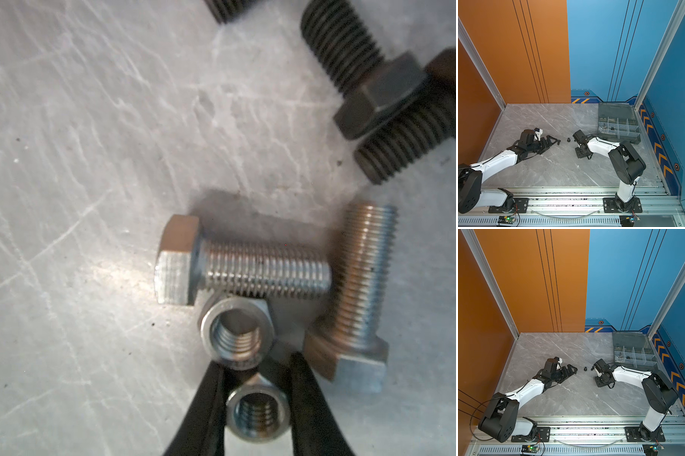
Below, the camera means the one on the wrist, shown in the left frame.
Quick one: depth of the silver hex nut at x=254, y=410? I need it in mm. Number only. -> 91
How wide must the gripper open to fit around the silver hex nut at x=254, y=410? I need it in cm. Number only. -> 2.2
